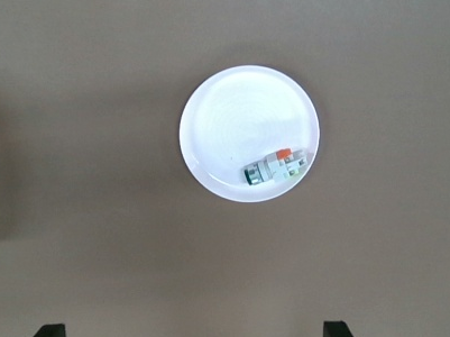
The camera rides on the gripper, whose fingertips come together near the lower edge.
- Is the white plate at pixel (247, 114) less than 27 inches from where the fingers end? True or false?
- True.
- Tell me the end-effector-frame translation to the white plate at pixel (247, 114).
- Right by 1.8 inches; up by 3.5 inches; forward by 16.9 inches.
